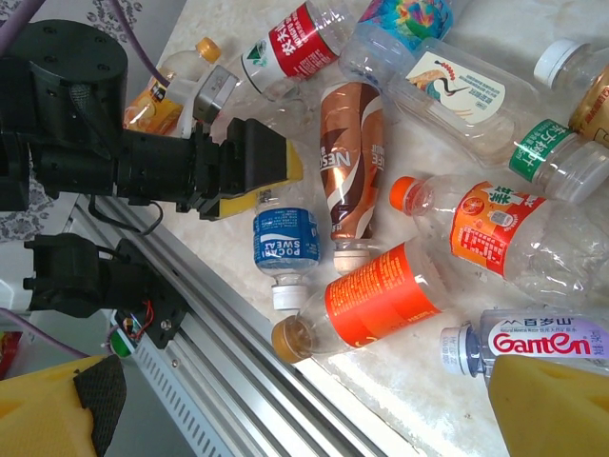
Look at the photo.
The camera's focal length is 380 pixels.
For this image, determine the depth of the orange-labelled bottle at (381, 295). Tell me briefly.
Close to 10.5 inches.
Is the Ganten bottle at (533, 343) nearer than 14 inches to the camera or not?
yes
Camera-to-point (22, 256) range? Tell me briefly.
Looks like 15.4 inches.
